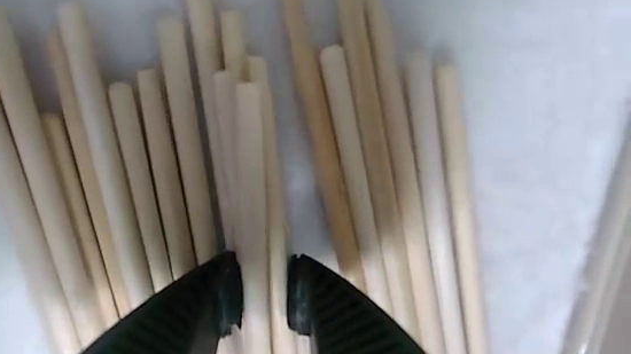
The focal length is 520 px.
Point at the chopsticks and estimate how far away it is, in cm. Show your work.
Location: (177, 119)
Edges: (168, 17), (209, 257)
Span in pixels = sqrt((209 - 168)^2 + (257 - 17)^2) = 243 px
True span ≈ 5.8 cm
Depth = focal length * true span / span in pixels = 520 * 5.8 / 243 = 12.4 cm
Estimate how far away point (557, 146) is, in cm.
13.7
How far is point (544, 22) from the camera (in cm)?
12.7
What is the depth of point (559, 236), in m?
0.145
